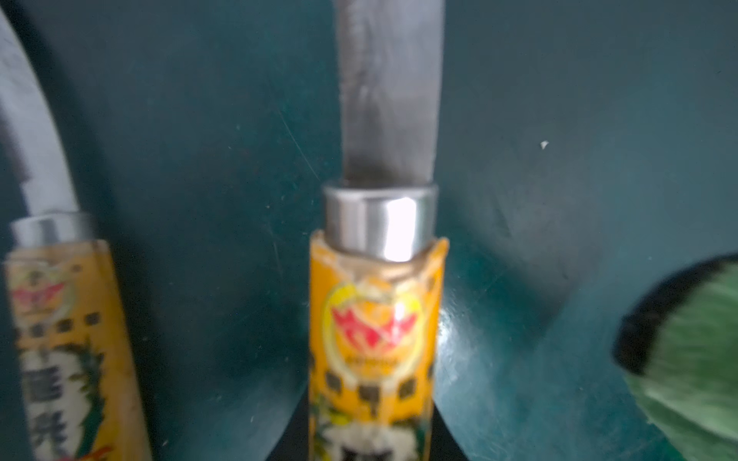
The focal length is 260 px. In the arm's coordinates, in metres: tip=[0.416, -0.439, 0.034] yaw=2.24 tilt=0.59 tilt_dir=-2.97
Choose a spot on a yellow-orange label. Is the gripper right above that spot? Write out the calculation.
Yellow-orange label: at (80, 388)
Spot straight below the gripper: (353, 350)
Offset right in the image ≈ -0.083 m
Offset up in the image ≈ 0.008 m (measured in the arm's xy plane; from this camera angle, the point appears below the landing spot)
Image right, in the arm's axes = (cos(yaw), sin(yaw)) = (cos(2.24), sin(2.24)) = (-0.620, 0.784)
Image up, in the arm's axes = (-sin(yaw), cos(yaw)) = (-0.784, -0.620)
Move = offset right * image right + offset up * image up = -0.083 * (-0.620, 0.784) + 0.008 * (-0.784, -0.620) = (0.045, -0.070) m
New position = tip + move = (0.416, -0.439) + (0.045, -0.070) = (0.461, -0.509) m
Distance to move = sqrt(0.045^2 + (-0.070)^2) = 0.083 m
Lined up (within 0.02 m)? 0.083 >= 0.02, so no
